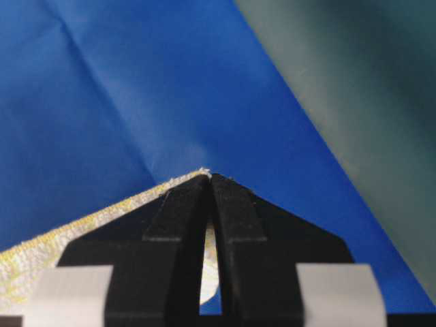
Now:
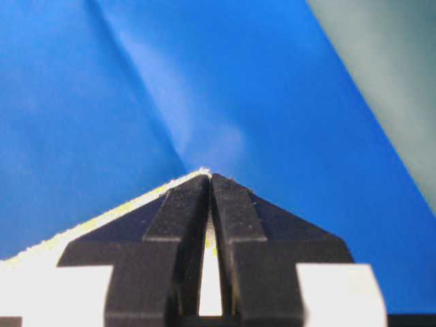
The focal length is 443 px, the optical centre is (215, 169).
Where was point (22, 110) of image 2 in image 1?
[9, 136]
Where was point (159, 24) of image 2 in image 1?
[129, 59]
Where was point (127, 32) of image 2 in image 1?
[102, 67]
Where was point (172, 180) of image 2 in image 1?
[142, 193]
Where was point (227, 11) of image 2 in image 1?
[189, 47]
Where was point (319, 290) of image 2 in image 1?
on the gripper
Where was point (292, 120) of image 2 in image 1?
[247, 137]
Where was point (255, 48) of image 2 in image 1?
[213, 78]
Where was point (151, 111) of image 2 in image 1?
[123, 134]
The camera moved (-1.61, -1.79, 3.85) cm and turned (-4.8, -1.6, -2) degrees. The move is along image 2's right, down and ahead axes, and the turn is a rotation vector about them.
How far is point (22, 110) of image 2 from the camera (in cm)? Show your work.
In image 1: (9, 136)
Lens distortion: small
Corrected for the turn = (9, 136) rotated by (4.8, 1.6, 2) degrees = (24, 92)
Disparity in y = 92 - 110 = -18 px
Pixels from centre = 92 - 169 = -77 px
Depth = (focal length · move down - pixels from centre · move ahead) / disparity = (443 · (-1.79) - (-77) · 3.85) / (-18) = (-792.97 - (-296.45)) / (-18) = -496.52 / (-18) = 27.6 cm
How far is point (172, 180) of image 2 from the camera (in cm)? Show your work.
In image 1: (142, 193)
Lens distortion: small
Corrected for the turn = (142, 193) rotated by (4.8, 1.6, 2) degrees = (155, 154)
Disparity in y = 154 - 180 = -26 px
Pixels from centre = 154 - 169 = -15 px
Depth = (focal length · move down - pixels from centre · move ahead) / disparity = (443 · (-1.79) - (-15) · 3.85) / (-26) = (-792.97 - (-57.75)) / (-26) = -735.22 / (-26) = 28.3 cm
